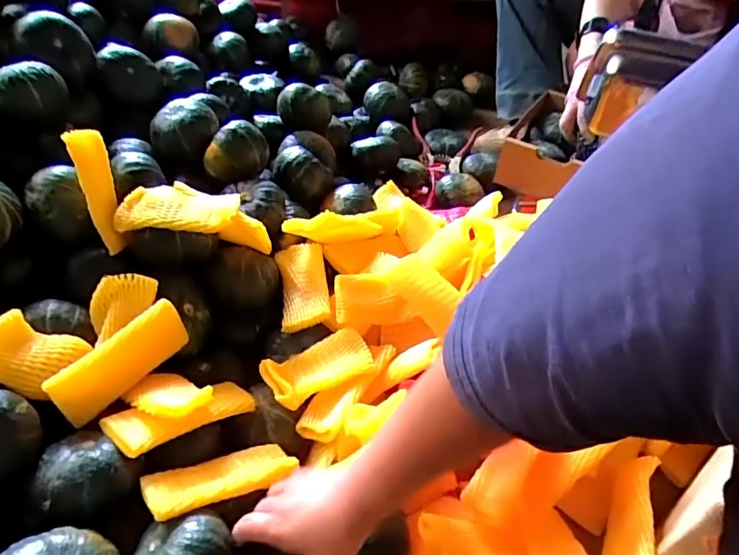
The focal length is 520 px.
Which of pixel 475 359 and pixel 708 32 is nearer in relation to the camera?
pixel 475 359

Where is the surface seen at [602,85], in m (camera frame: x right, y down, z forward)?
(0.264, -0.218, 0.591)

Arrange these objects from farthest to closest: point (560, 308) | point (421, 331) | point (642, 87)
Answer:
1. point (421, 331)
2. point (642, 87)
3. point (560, 308)

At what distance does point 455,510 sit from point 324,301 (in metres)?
0.28

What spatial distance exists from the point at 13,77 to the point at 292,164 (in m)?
0.36

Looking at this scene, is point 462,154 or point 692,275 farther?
point 462,154

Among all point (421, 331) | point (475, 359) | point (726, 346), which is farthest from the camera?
point (421, 331)

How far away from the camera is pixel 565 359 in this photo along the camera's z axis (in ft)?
0.71

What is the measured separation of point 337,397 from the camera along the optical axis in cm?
60.0

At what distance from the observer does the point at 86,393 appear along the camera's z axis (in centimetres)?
51.5

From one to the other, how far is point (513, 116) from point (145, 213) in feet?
2.77

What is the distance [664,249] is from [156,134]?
0.75 meters

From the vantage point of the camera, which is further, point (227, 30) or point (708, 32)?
point (227, 30)

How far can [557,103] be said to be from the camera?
3.407 feet

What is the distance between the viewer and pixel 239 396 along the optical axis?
0.58 m

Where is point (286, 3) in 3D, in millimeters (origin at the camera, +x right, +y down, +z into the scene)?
(-217, -716, 1370)

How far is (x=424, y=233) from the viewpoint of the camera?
769mm

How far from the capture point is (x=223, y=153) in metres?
0.75

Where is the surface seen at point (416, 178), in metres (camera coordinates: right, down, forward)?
(0.093, -0.196, 1.033)

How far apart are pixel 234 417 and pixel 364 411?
0.15m

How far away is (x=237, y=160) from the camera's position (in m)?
0.76

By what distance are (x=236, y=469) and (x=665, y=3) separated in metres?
1.04

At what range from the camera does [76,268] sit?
2.122 feet
